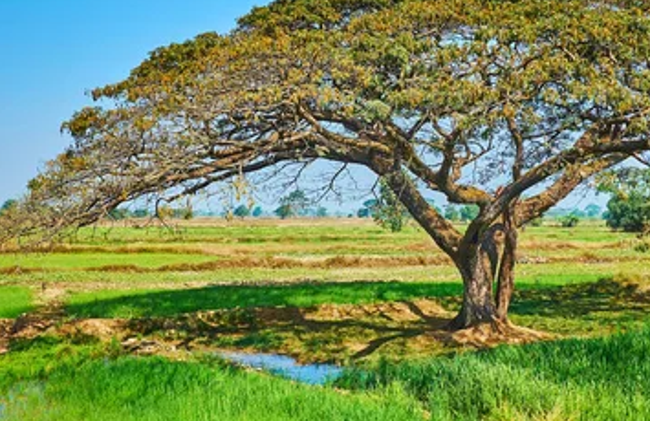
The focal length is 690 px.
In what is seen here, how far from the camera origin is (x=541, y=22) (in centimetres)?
1291

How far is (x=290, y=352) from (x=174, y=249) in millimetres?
32447

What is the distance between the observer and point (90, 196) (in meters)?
13.9

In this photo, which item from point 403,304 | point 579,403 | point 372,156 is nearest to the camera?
point 579,403

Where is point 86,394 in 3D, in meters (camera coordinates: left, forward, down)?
(3.46, 10.47, 2.67)

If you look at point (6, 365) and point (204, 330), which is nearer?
point (6, 365)

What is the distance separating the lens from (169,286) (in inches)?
1098

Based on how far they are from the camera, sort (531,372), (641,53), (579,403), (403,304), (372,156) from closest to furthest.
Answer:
(579,403)
(531,372)
(641,53)
(372,156)
(403,304)

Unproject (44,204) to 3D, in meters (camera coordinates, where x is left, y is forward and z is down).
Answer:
(5.48, 13.97, -0.14)

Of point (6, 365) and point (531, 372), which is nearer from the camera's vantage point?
point (531, 372)

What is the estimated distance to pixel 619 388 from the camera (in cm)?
847

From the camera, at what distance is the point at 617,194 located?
41.7 ft

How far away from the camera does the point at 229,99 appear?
13.4 m

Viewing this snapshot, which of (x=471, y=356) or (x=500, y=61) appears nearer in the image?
(x=471, y=356)

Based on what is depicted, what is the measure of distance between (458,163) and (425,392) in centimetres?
762

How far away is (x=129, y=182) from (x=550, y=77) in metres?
8.32

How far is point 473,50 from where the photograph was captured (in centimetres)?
1294

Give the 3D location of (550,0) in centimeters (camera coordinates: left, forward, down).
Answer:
(-493, 1464, -459)

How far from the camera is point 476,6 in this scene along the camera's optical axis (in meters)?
14.7

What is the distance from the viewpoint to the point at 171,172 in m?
14.5

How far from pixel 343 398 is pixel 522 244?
45.8m

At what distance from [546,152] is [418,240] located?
161 ft

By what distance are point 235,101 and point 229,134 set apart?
194 centimetres
